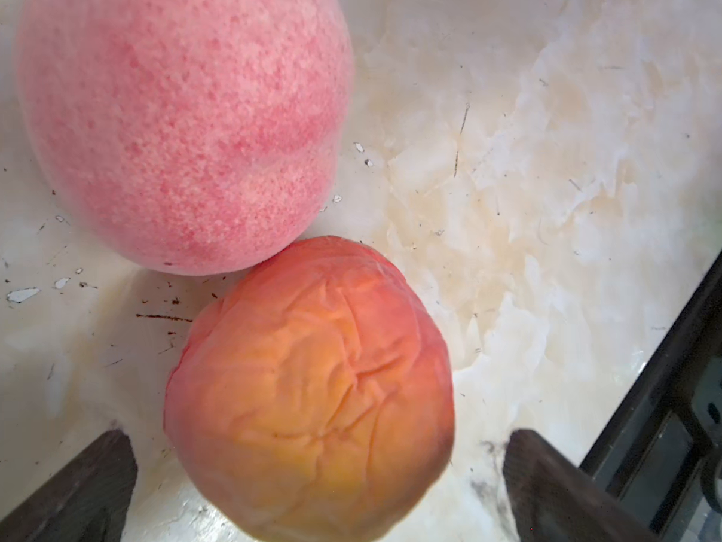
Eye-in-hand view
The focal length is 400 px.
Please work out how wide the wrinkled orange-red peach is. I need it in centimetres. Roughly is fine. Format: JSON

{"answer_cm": 6}

